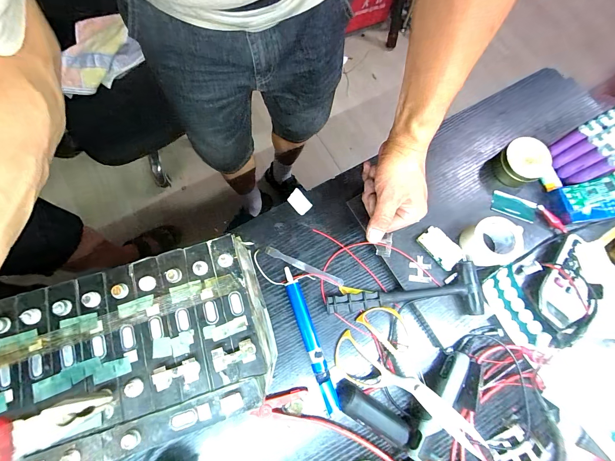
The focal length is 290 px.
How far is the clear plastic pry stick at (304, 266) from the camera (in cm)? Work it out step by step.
Edge pixels: (264, 248), (343, 285)
Real size parallel to the image plane ≈ 12.5 cm
Apparent size = √((343 - 264)² + (285 - 248)²) = 87 px
Distance = focal length × real size / apparent size = 290 × 12.5 / 87 = 41.7 cm
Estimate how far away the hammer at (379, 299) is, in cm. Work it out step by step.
Edge pixels: (325, 297), (483, 297)
Real size parallel to the image plane ≈ 21.0 cm
Apparent size = 483 - 325 = 158 px
Distance = focal length × real size / apparent size = 290 × 21.0 / 158 = 38.5 cm
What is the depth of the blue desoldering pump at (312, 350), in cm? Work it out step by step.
Edge pixels: (286, 267), (335, 411)
Real size parallel to the image plane ≈ 20.1 cm
Apparent size = √((335 - 286)² + (411 - 267)²) = 152 px
Distance = focal length × real size / apparent size = 290 × 20.1 / 152 = 38.3 cm
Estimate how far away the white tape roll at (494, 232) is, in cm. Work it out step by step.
Edge pixels: (458, 241), (524, 241)
Real size parallel to the image plane ≈ 8.9 cm
Apparent size = 524 - 458 = 66 px
Distance = focal length × real size / apparent size = 290 × 8.9 / 66 = 39.1 cm
